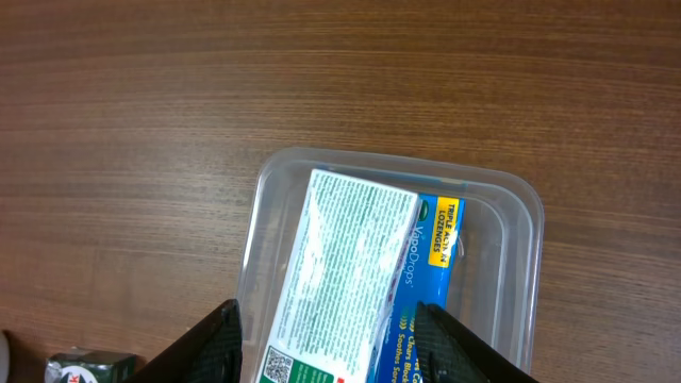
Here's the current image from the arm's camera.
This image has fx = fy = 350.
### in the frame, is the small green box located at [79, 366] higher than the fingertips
no

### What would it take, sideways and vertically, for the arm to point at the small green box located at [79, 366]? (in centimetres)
20.0 cm to the left / 16.2 cm down

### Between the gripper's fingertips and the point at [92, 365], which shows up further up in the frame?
the gripper's fingertips

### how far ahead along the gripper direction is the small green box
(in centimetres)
11.0 cm

